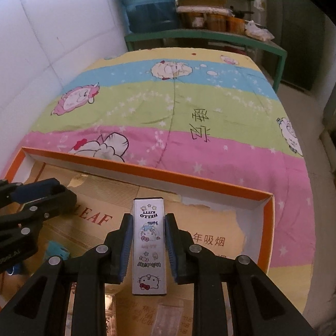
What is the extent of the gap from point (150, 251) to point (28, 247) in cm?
8.5

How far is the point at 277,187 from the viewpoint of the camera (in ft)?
0.453

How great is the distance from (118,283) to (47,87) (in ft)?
1.442

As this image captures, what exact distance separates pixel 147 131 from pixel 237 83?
20.1 centimetres

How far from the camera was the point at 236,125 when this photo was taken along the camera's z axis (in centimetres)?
18.5

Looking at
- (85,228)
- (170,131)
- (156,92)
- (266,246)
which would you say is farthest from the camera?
(156,92)

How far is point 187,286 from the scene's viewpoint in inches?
3.82

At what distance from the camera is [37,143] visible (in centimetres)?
20.4

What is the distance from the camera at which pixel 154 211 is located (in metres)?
0.122

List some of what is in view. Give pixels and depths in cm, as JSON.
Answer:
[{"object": "slim silver Hello Kitty case", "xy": [149, 245], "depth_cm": 10.7}]

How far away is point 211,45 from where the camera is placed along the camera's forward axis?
3.513 feet

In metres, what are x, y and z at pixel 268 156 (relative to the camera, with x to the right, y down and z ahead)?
(0.117, -0.015, 0.159)

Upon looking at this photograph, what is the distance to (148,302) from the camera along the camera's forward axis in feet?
0.294

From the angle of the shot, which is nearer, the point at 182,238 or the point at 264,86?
the point at 182,238

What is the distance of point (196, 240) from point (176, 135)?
114 millimetres

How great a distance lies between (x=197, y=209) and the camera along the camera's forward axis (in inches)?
5.14

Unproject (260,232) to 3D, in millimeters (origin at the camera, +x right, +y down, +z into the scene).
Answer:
(73, 47, 101)

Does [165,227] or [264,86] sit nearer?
[165,227]
